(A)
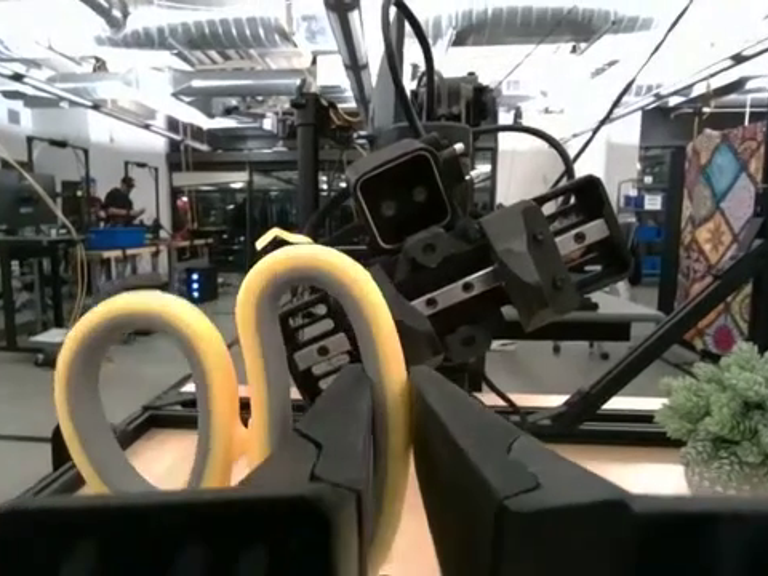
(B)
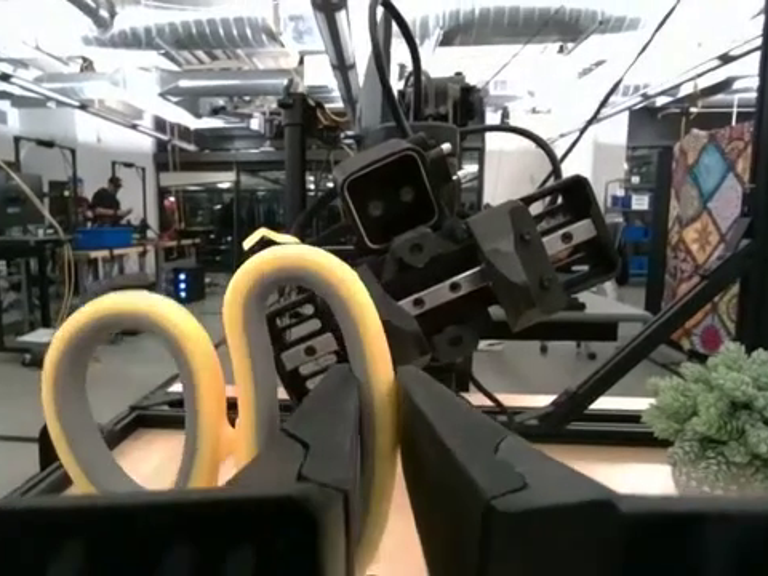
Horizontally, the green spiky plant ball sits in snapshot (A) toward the right.
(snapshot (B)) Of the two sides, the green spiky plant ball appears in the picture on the right.
